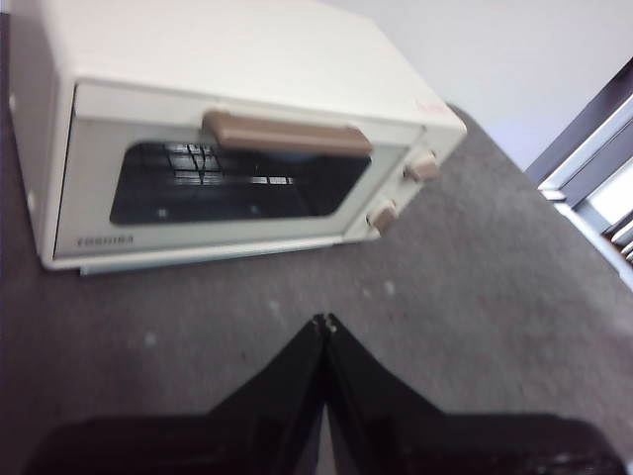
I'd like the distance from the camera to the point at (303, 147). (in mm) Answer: 330 millimetres.
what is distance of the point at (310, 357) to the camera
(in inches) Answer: 4.0 inches.
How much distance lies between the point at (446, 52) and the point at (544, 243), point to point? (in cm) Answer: 47.3 centimetres.
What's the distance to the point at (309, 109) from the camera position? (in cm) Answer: 33.6 centimetres.
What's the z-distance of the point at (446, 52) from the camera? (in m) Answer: 1.004 metres.
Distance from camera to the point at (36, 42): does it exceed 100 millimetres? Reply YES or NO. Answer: YES.
